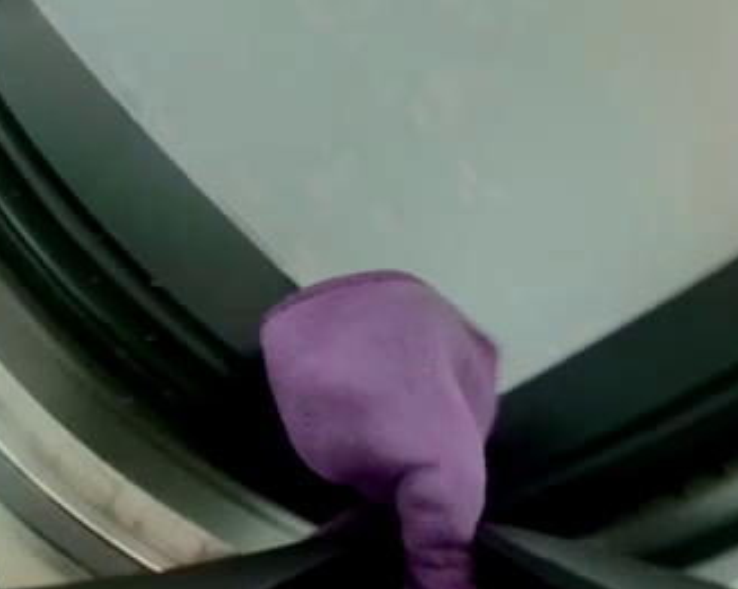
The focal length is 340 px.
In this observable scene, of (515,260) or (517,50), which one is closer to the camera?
(517,50)

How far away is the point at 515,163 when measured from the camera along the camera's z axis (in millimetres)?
138

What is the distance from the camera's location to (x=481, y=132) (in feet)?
0.454

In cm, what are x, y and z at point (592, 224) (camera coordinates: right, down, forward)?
(10.1, -3.6, 13.6)

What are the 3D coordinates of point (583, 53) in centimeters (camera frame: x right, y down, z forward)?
(7.9, -10.2, 10.8)

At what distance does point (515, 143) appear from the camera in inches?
5.33

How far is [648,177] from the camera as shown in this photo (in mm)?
118

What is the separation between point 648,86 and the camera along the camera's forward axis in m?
0.104

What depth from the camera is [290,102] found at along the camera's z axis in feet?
0.518

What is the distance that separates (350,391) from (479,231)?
0.346 feet

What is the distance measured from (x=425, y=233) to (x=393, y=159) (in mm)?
38

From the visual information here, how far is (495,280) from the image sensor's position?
0.541ft

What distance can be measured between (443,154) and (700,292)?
148 mm

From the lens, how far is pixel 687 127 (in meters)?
0.103

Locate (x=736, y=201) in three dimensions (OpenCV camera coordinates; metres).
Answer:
(0.168, -0.054, 0.104)

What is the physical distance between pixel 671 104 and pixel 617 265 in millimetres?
78

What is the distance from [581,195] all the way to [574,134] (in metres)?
0.027

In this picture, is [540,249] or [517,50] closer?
[517,50]

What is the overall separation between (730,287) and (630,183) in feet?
0.262

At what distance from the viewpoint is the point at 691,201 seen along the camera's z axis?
0.114m
